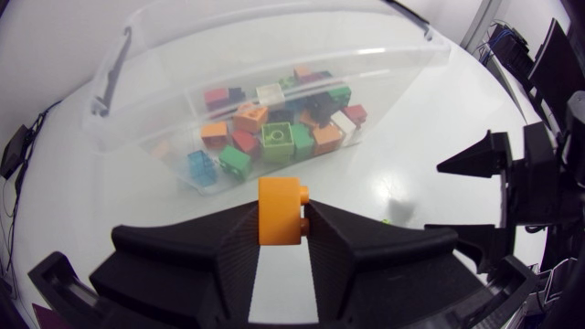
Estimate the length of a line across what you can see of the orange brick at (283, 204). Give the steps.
Physical size ≈ 3.1 cm
Edges: (283, 177), (283, 245)
Size in the image = 245 - 177 = 68 px
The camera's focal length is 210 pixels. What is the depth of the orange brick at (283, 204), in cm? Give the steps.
Depth = focal length · physical size / size in the image = 210 · 3.1 / 68 = 9.6 cm
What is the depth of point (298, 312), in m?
0.17
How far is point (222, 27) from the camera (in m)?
0.21
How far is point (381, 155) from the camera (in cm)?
26.7
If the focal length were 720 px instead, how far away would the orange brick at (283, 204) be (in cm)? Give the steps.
Depth = focal length · physical size / size in the image = 720 · 3.1 / 68 = 32.8 cm
